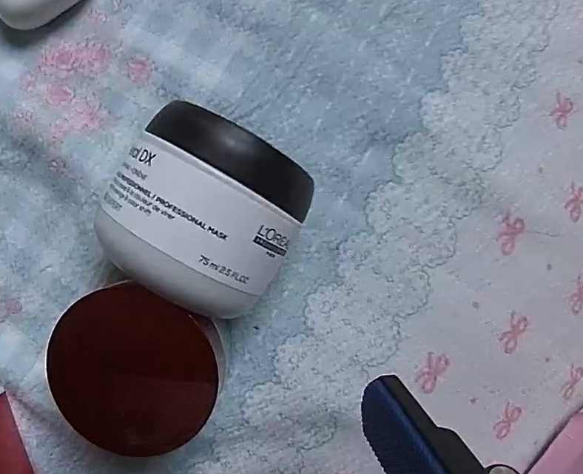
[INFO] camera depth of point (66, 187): 0.147 metres
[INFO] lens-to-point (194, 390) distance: 0.119 metres
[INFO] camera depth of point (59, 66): 0.145 metres
